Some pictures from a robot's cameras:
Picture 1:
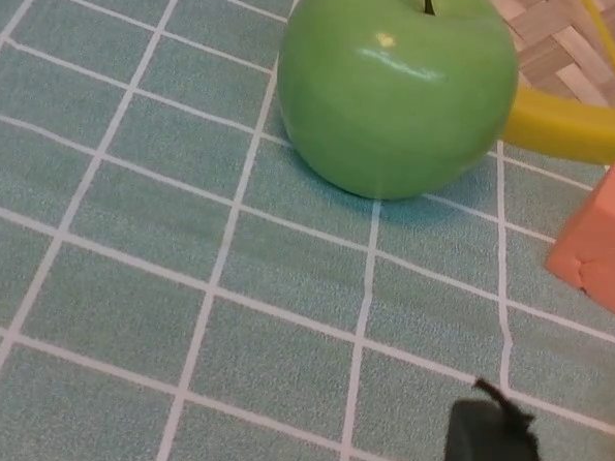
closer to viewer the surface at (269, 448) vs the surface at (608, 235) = surface at (269, 448)
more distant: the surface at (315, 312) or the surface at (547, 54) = surface at (547, 54)
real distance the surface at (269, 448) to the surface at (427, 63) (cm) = 13
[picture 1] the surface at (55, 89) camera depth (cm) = 32
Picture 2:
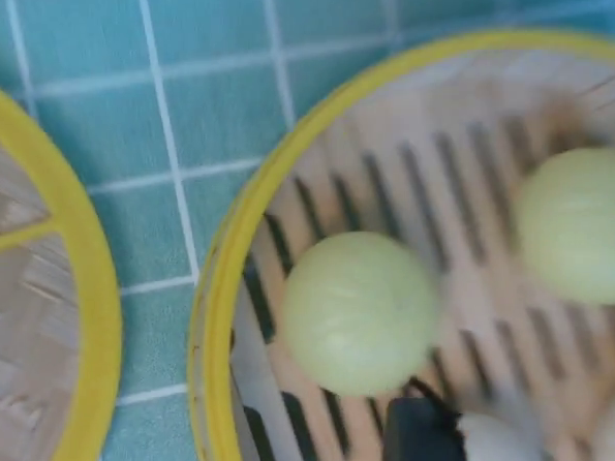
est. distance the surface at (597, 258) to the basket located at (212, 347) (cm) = 13
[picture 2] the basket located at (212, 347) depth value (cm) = 29
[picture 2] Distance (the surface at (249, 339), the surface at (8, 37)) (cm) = 14
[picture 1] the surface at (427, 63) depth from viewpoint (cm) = 29
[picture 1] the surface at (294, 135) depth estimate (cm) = 32
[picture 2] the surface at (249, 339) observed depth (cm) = 32
